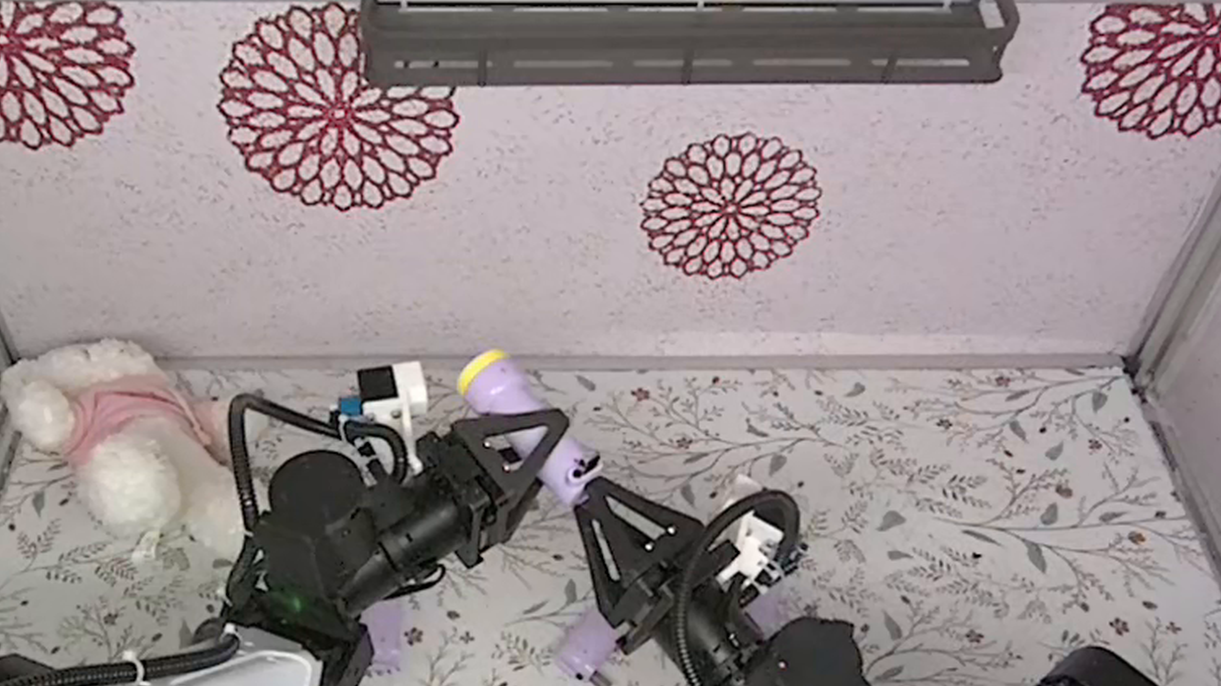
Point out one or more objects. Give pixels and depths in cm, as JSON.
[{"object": "white plush toy pink", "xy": [155, 455], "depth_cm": 93.3}]
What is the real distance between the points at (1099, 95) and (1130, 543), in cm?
39.9
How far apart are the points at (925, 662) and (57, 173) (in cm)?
88.2
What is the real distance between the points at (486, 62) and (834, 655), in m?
0.495
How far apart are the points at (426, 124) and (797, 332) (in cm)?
44.6
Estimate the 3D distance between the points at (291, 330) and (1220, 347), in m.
0.928
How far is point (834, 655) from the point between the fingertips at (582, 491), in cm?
20.8
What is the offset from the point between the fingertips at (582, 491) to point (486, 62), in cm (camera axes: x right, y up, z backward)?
-6.8, 31.5, -6.4
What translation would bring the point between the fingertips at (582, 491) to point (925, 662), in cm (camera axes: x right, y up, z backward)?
29.9, -14.6, -19.7
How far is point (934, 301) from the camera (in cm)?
122.9
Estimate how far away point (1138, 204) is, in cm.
113.7
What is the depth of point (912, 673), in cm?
101.2
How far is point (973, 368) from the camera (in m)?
1.234
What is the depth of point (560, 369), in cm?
124.0
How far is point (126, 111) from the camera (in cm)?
105.6
